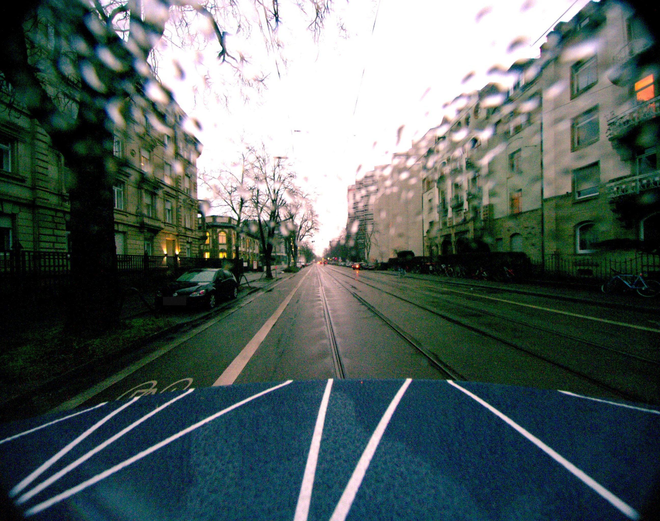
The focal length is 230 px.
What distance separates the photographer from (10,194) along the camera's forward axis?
11.1 metres

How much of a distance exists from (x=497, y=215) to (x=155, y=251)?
32.1 m

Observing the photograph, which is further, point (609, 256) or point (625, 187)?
point (609, 256)

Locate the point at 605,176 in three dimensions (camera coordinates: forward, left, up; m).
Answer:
(13.91, -16.48, 5.16)

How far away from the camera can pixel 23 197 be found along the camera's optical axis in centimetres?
1164

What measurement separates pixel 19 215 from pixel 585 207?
3206 cm

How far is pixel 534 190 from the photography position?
723 inches

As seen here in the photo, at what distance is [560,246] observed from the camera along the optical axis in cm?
1645

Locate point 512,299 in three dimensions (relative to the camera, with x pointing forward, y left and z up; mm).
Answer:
(9343, -7310, -1476)

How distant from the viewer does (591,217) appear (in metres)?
14.7

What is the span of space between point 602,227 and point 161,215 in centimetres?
3368

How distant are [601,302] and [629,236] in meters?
8.52

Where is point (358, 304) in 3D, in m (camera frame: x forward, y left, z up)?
(9.03, -1.06, -1.60)

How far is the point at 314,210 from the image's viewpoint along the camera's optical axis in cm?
5179

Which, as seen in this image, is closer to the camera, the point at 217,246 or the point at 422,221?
the point at 217,246

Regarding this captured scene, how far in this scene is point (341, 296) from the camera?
11162 mm

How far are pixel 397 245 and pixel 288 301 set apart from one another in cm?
4525

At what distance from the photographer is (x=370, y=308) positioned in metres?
8.11

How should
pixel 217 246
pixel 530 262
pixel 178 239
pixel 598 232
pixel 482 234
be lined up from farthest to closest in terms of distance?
pixel 217 246
pixel 178 239
pixel 482 234
pixel 530 262
pixel 598 232

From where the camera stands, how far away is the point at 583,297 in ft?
29.7

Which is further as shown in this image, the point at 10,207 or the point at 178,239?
the point at 178,239

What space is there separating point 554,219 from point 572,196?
1669mm

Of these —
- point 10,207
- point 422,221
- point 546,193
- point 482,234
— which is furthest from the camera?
point 422,221
